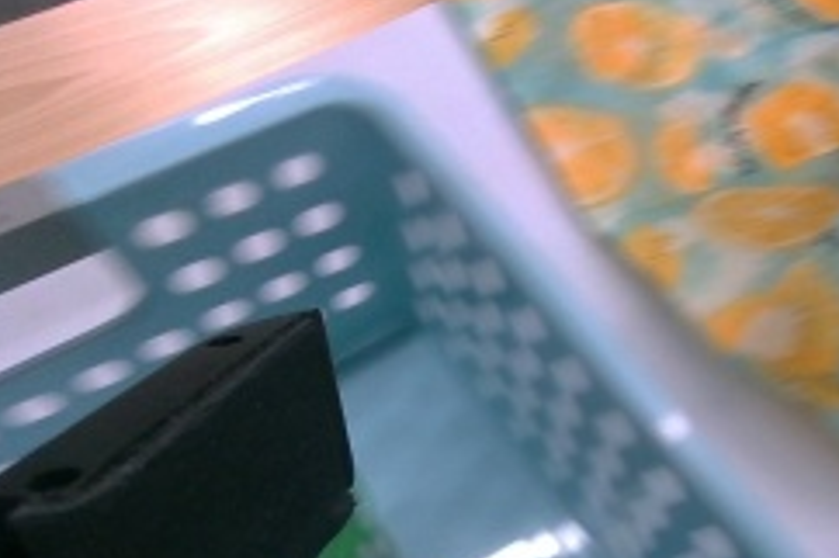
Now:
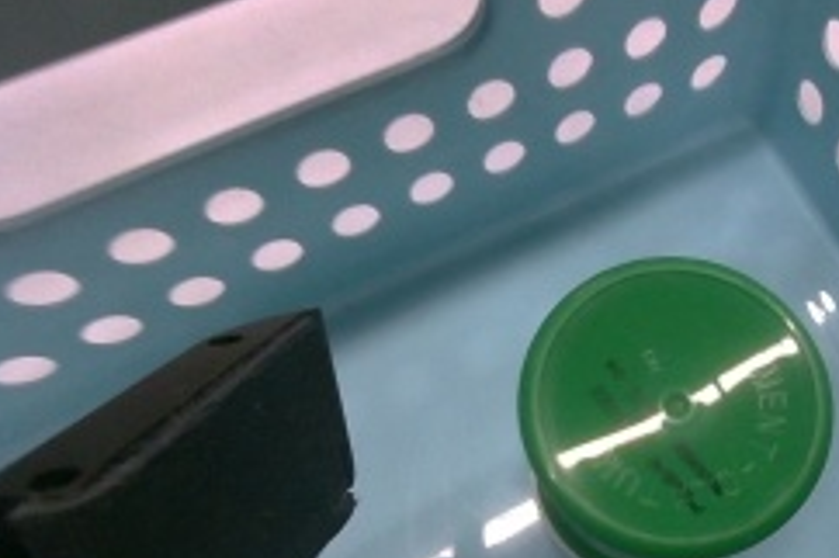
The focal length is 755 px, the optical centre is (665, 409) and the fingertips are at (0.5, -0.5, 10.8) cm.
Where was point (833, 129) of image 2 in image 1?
[452, 323]
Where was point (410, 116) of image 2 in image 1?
[102, 364]
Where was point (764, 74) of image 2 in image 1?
[405, 289]
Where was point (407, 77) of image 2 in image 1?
[91, 342]
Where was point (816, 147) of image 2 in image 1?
[450, 333]
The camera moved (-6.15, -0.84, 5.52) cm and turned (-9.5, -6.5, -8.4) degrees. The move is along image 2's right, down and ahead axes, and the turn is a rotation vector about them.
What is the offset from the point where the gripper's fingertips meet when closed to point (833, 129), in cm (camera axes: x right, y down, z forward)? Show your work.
Match in image 1: (452, 323)
Lens distortion: small
With the camera's turn undone = (452, 323) rotated by (9.5, 6.5, 8.4) degrees = (560, 172)
Disparity in x = 560 − 833 = -273 px
Pixels from centre = 560 − 665 = -105 px
Depth = (focal length × move right − pixels from centre × move ahead) ÷ disparity = (755 × (-6.15) − (-105) × 5.52) ÷ (-273) = (-4643.25 − (-579.6)) ÷ (-273) = -4063.65 ÷ (-273) = 14.9 cm
Right of the camera = (x − centre x) × depth ÷ focal length = (833 − 665) × 14.9 ÷ 755 = 3.3 cm
Down from the camera = (y − centre y) × depth ÷ focal length = (129 − 409) × 14.9 ÷ 755 = -5.5 cm
Offset = (right, down, depth) − fingertips = (3.3, -5.5, 14.9) − (0.5, -0.5, 10.8) = (2.8, -5.0, 4.1) cm
Is that point where the fingertips would close? no
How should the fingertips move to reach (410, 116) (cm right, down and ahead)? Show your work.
Match in image 1: (102, 364)
Lens distortion: small
With the camera's turn undone = (102, 364) rotated by (9.5, 6.5, 8.4) degrees = (231, 171)
Disparity in x = 231 − 410 = -179 px
Pixels from centre = 231 − 665 = -434 px
Depth = (focal length × move right − pixels from centre × move ahead) ÷ disparity = (755 × (-6.15) − (-434) × 5.52) ÷ (-179) = (-4643.25 − (-2395.68)) ÷ (-179) = -2247.57 ÷ (-179) = 12.6 cm
Right of the camera = (x − centre x) × depth ÷ focal length = (410 − 665) × 12.6 ÷ 755 = -4.3 cm
Down from the camera = (y − centre y) × depth ÷ focal length = (116 − 409) × 12.6 ÷ 755 = -4.9 cm
Offset = (right, down, depth) − fingertips = (-4.3, -4.9, 12.6) − (0.5, -0.5, 10.8) = (-4.8, -4.4, 1.8) cm
Is that point where the fingertips would close? no
